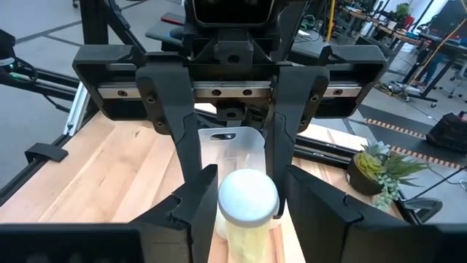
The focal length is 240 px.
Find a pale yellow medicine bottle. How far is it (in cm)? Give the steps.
Pixel: (249, 196)
Opposite edges: (223, 215), (272, 215)
Apparent span = 272 − 223 = 49 px
Physical span ≈ 2.1 cm
Distance = focal length × physical span ÷ apparent span = 240 × 2.1 ÷ 49 = 10.3 cm
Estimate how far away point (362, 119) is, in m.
2.858
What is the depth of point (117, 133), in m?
0.502
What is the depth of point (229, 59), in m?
0.139
